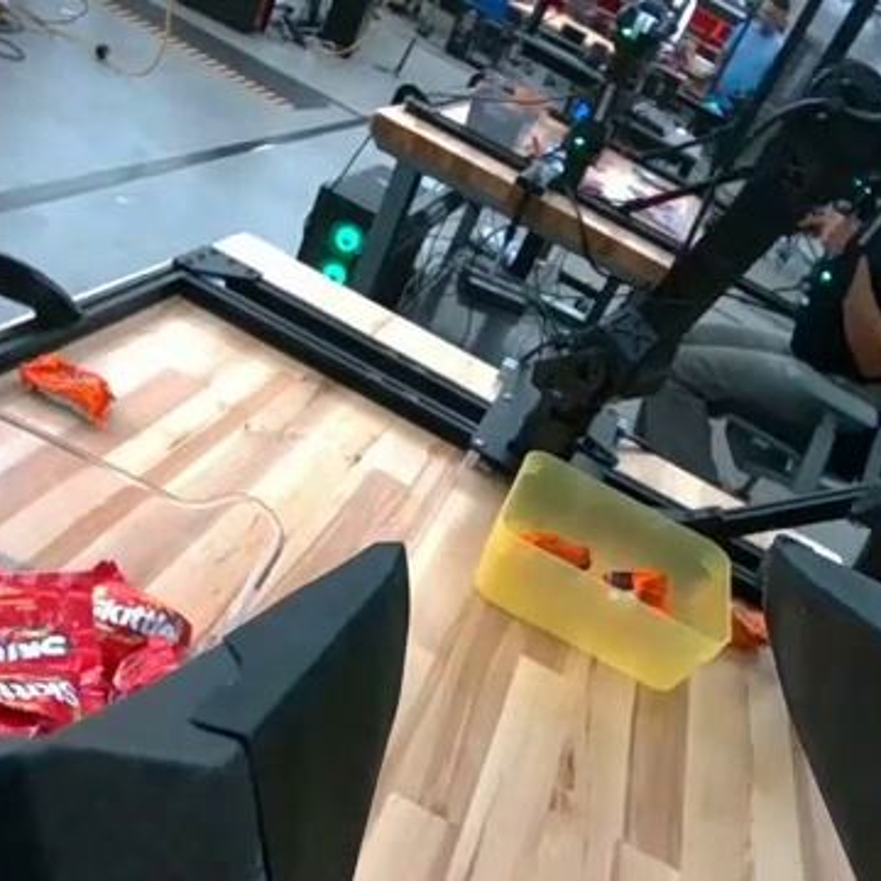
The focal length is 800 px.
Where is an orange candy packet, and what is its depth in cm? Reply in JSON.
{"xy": [55, 378], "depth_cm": 54.5}
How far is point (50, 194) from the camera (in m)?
2.556
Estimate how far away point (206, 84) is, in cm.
407.0
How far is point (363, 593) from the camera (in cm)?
8.5
